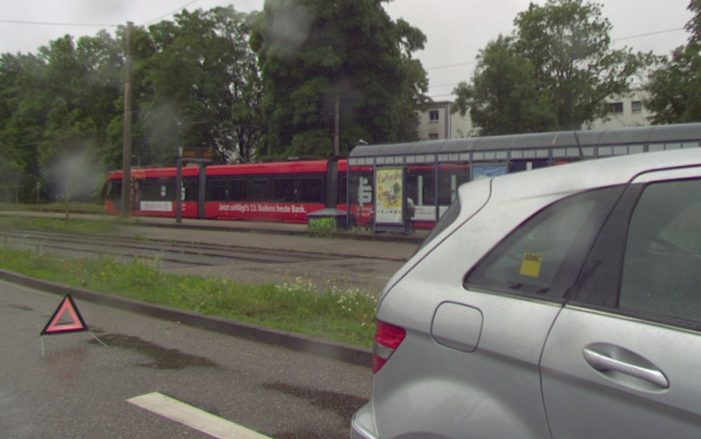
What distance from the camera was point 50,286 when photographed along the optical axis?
33.1 feet

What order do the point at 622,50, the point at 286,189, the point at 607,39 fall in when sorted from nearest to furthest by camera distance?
the point at 286,189 → the point at 607,39 → the point at 622,50

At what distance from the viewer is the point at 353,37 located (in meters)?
45.2

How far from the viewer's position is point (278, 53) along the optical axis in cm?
4588

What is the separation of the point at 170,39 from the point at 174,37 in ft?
10.6

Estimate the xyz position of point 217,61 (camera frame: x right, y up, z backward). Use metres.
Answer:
(-10.69, 12.30, -53.78)

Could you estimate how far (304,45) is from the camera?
154ft

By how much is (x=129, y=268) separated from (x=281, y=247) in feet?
32.3

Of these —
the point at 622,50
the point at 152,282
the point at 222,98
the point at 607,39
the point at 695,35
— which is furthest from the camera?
the point at 622,50

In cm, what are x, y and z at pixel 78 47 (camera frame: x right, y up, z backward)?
(-3050, 1878, -7612)

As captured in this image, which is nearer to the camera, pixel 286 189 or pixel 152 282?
pixel 152 282

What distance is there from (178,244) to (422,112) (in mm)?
48341

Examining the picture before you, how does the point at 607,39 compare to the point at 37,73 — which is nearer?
the point at 607,39

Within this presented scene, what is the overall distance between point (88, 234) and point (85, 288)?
2096cm

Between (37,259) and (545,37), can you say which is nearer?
(37,259)

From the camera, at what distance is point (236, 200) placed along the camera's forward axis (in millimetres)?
41019

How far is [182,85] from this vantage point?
55.9 meters

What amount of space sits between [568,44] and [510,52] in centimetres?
1467

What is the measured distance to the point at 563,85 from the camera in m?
60.0

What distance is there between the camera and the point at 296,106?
45.2 meters

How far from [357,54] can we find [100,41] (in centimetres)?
3701

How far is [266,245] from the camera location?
22205 millimetres

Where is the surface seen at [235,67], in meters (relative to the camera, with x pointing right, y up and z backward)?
(-9.62, 12.38, -55.92)
